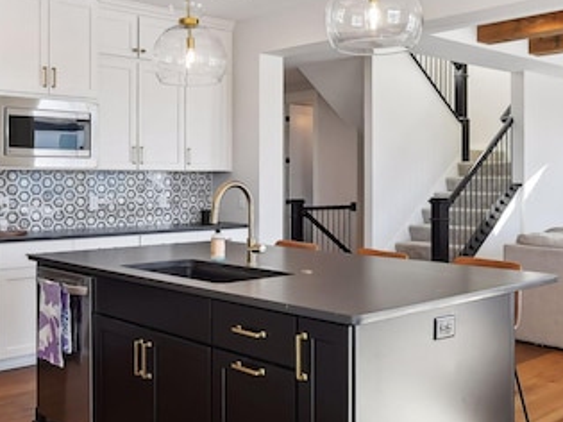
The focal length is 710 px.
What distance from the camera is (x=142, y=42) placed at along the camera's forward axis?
5671 mm

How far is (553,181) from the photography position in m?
7.84

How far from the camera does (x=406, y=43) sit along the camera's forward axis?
2.75 metres

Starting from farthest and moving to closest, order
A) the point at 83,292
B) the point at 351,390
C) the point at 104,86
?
the point at 104,86
the point at 83,292
the point at 351,390

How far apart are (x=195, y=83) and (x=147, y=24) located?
2.32 metres

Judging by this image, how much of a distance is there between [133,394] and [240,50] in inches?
147

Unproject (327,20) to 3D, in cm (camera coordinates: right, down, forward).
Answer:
(18, -75, 277)

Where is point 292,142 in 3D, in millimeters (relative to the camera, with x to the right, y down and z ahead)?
(168, -1018, 10472)

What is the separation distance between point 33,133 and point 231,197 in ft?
6.50

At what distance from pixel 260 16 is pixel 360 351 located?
4272 millimetres

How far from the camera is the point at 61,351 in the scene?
3523 mm

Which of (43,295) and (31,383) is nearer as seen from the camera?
(43,295)

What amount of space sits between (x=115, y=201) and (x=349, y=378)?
405cm

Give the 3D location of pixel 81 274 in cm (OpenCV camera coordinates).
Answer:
(-93, 29, 340)

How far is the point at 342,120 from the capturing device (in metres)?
8.79

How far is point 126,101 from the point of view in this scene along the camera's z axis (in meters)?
5.57

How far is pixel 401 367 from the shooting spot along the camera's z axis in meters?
2.31

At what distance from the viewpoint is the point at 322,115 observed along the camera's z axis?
29.9ft

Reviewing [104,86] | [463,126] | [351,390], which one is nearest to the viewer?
[351,390]

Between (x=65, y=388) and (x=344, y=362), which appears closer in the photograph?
(x=344, y=362)

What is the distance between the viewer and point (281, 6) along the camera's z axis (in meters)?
5.55

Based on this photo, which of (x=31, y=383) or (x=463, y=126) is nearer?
(x=31, y=383)

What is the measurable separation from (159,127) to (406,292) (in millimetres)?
3748
